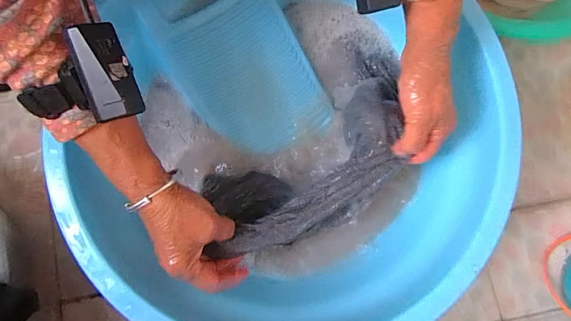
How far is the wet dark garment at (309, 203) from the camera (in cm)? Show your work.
Endpoints: (204, 253), (401, 109)
Real size: about 28.1 cm
Size in pixels = sqrt((401 - 204)^2 + (253 - 109)^2) = 244 px
Focal length: about 350 px
Distance from the camera = focal length * real size / size in pixels = 350 * 28.1 / 244 = 40.3 cm
